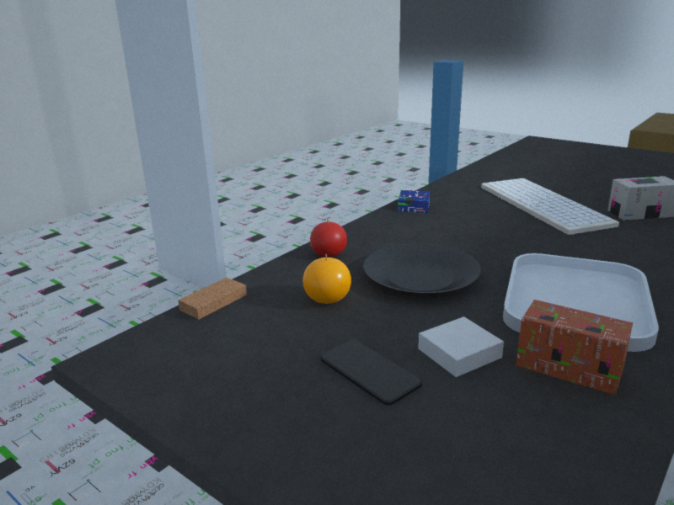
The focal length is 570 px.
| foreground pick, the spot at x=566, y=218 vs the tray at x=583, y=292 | the tray at x=583, y=292 |
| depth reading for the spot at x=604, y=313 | 36.4 inches |
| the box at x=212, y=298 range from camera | 37.9 inches |
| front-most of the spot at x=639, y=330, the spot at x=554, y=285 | the spot at x=639, y=330 |
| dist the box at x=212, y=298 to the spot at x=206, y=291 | 1.1 inches |
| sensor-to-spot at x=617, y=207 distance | 52.0 inches |
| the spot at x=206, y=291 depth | 38.8 inches |
